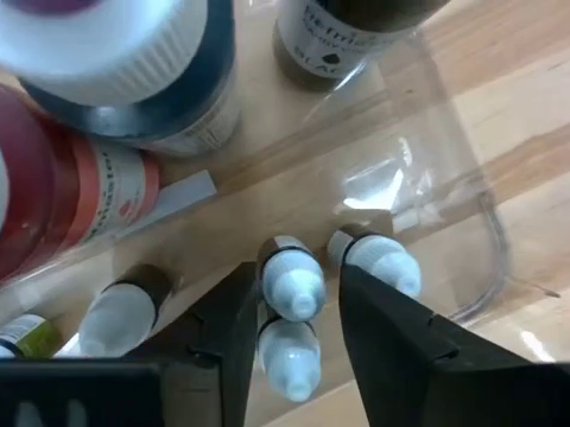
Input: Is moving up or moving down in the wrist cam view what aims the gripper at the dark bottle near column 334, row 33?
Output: up
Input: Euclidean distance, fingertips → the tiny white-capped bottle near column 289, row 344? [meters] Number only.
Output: 0.017
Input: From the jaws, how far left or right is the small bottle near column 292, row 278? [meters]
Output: left: 0.004
